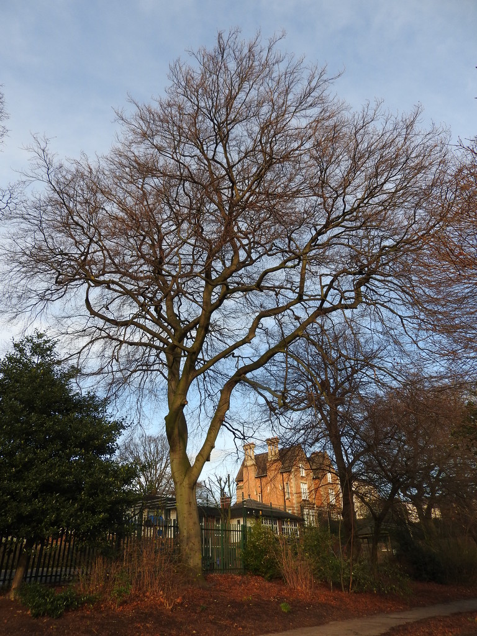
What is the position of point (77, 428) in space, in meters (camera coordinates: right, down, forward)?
(-3.63, 2.51, 10.23)

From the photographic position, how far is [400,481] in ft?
51.0

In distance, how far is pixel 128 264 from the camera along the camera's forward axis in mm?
11289

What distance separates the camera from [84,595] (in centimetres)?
804

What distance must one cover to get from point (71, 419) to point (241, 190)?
7.12 metres

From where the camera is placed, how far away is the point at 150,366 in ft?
45.8

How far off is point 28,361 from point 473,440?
455 inches

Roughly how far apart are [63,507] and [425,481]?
46.2 ft

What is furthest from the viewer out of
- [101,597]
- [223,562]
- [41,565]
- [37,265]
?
[223,562]

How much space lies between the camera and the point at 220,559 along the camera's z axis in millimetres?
14062

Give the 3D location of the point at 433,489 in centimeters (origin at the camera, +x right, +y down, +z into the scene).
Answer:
(794, 698, 1836)

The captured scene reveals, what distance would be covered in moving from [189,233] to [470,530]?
20843 millimetres

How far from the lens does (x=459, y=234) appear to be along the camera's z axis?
22.7ft

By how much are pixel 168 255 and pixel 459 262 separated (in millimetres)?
7271

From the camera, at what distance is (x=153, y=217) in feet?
35.7

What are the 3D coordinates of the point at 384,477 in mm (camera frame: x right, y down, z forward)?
(4976, 5464, 15438)

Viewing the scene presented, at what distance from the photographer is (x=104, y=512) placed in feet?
32.4

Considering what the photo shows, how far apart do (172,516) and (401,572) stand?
615 inches

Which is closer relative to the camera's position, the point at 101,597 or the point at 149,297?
the point at 101,597

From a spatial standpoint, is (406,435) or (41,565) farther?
(406,435)

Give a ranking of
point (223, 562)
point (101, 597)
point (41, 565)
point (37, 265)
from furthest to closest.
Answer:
point (223, 562), point (37, 265), point (41, 565), point (101, 597)

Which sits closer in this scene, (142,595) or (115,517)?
(142,595)

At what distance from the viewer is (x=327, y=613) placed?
999cm
